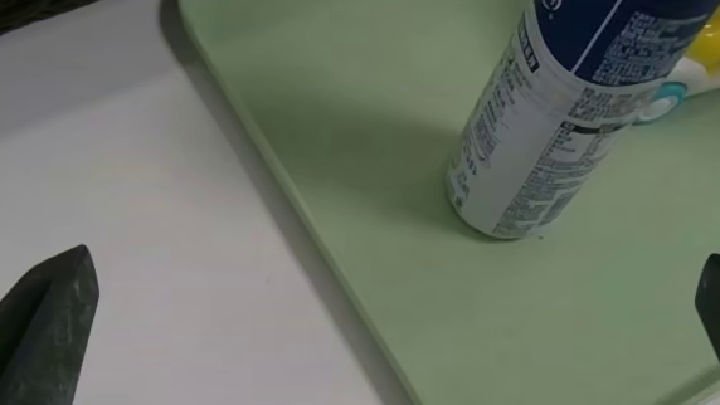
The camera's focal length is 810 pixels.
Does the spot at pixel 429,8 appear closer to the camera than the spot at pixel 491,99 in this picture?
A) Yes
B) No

B) No

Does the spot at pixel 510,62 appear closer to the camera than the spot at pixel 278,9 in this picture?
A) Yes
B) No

A) Yes

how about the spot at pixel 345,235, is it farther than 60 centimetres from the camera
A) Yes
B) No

B) No

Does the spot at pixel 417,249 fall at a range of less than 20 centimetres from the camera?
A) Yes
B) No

B) No

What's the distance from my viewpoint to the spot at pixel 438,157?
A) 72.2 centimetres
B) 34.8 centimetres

B) 34.8 centimetres

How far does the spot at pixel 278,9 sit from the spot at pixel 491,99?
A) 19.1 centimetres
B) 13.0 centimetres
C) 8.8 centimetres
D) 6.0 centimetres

B) 13.0 centimetres

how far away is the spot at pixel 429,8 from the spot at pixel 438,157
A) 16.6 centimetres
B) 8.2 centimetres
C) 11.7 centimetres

B) 8.2 centimetres

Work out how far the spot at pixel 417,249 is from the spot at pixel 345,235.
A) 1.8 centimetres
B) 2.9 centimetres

B) 2.9 centimetres

